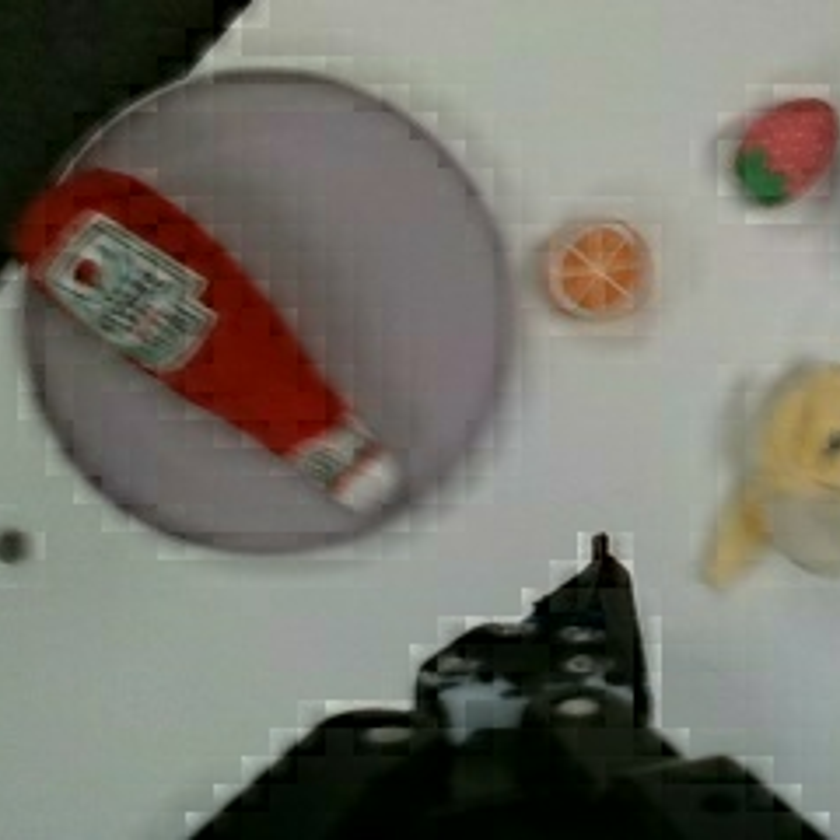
Input: would the orange slice be more than 0.03 meters across
Reply YES or NO.
Output: YES.
Input: Camera-to-strawberry range, in metres?
Output: 0.558
Input: Can you tell how far the orange slice is from the camera, in metres?
Output: 0.582
